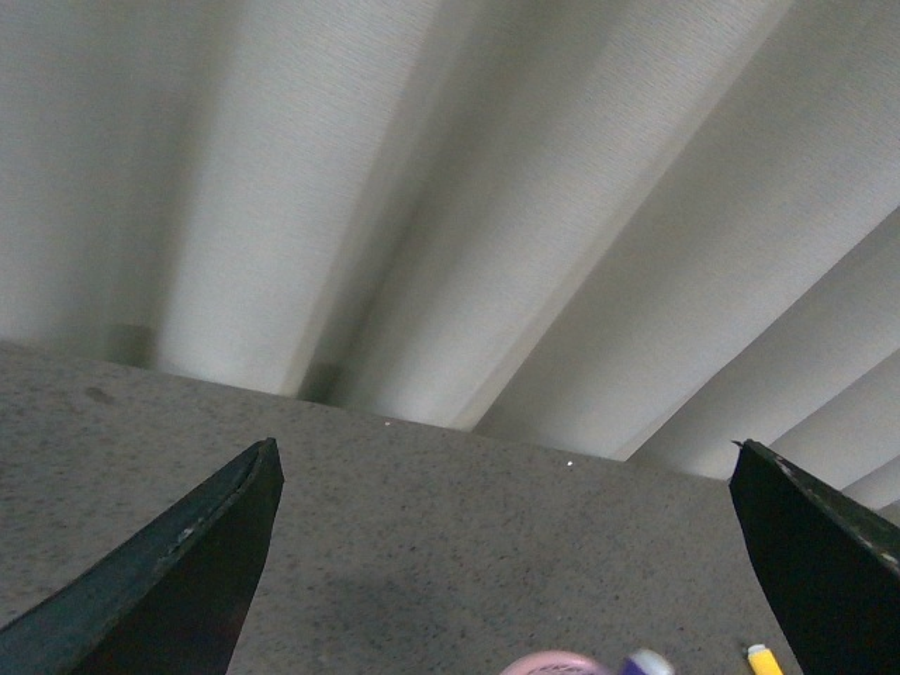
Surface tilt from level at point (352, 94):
85°
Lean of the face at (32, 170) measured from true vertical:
2°
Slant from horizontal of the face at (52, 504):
0°
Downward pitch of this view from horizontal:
31°
